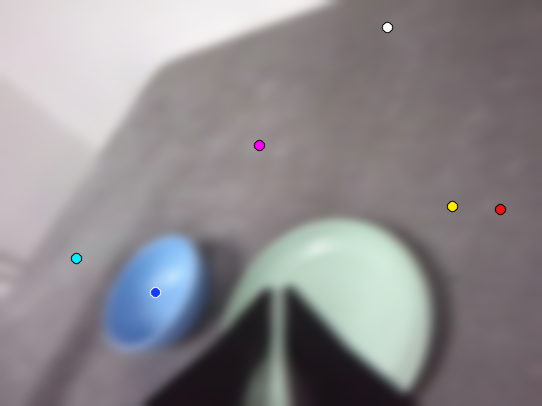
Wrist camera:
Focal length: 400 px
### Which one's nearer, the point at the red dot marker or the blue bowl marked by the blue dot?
the point at the red dot marker

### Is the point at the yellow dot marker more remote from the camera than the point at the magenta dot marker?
no

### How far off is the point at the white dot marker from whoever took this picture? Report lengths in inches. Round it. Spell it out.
twenty-three inches

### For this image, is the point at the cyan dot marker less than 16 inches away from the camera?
no

